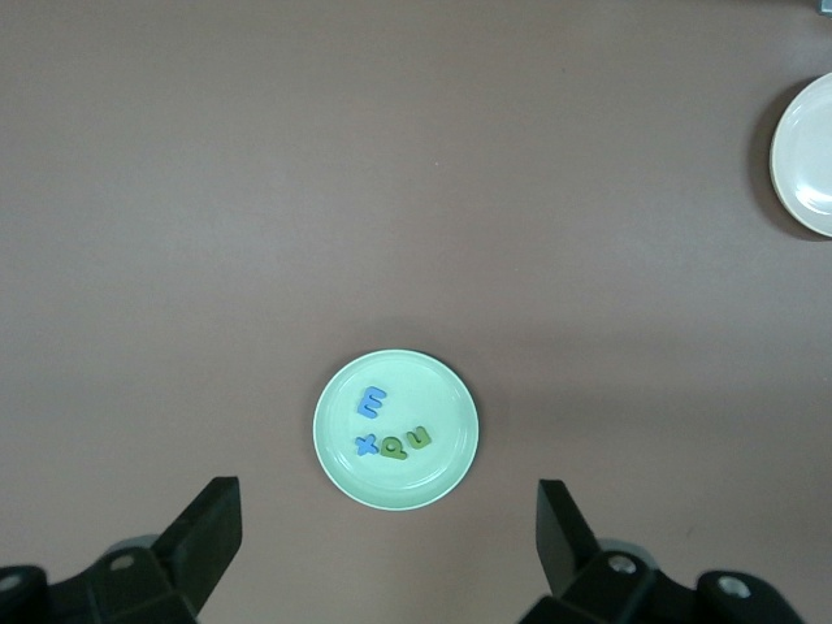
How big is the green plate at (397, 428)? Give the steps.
Actual size ≈ 19.9 cm
Edges: (313, 430), (477, 430)
Size in the image = 477 − 313 = 164 px
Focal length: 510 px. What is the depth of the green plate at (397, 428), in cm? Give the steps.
Depth = focal length × actual size ÷ size in the image = 510 × 19.9 ÷ 164 = 61.9 cm
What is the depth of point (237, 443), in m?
0.633
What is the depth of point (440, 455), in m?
0.630
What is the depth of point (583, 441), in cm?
63.6
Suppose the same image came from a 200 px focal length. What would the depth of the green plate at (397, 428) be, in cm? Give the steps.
Depth = focal length × actual size ÷ size in the image = 200 × 19.9 ÷ 164 = 24.3 cm
